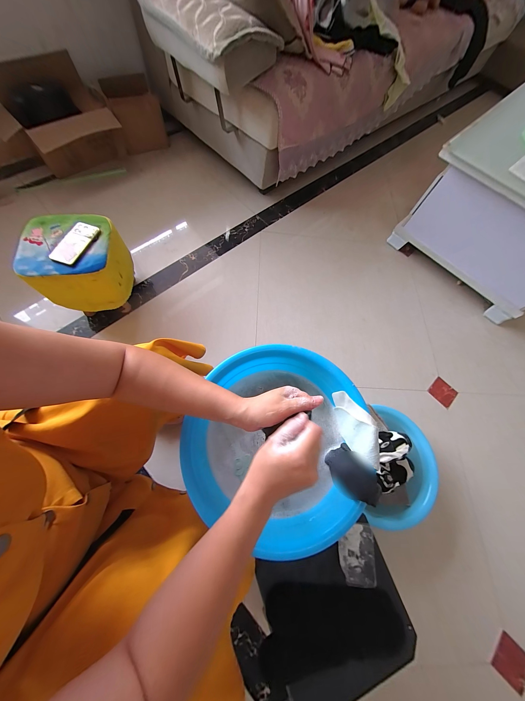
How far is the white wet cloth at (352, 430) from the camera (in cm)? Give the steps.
Endpoints: (333, 392), (377, 469)
Physical size ≈ 18.4 cm
Size in pixels = √((377 − 333)² + (469 − 392)²) = 89 px
Focal length ≈ 220 px
Depth = focal length × physical size / size in pixels = 220 × 18.4 / 89 = 45.5 cm
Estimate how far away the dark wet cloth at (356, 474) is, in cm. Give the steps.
Endpoints: (328, 452), (378, 501)
Physical size ≈ 13.6 cm
Size in pixels = √((378 − 328)² + (501 − 452)²) = 70 px
Depth = focal length × physical size / size in pixels = 220 × 13.6 / 70 = 42.7 cm
